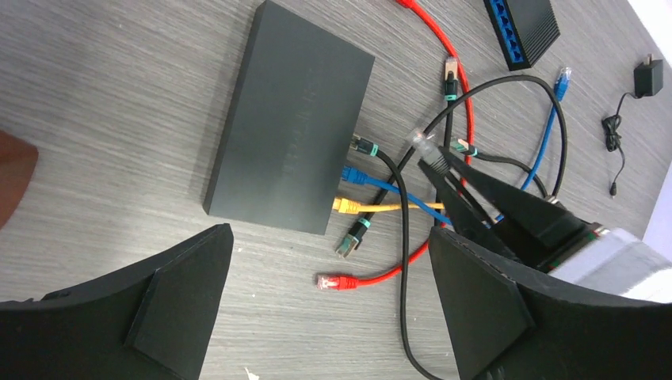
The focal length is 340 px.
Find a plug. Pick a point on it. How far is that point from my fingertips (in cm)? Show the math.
Where the fingertips would meet: at (328, 233), depth ~ 14.9 cm
Plug: at (647, 71), depth ~ 55.6 cm
Forward = object depth - fingertip depth = 55.6 - 14.9 = 40.7 cm
Right of the fingertips ~ 51.4 cm
Down from the fingertips ~ -21.4 cm
Total distance = sqrt(forward**2 + right**2 + down**2) = sqrt(40.7**2 + 51.4**2 + (-21.4)**2) = 69.0 cm
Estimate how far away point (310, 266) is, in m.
0.325
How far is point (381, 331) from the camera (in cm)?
38.7
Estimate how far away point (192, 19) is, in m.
0.239
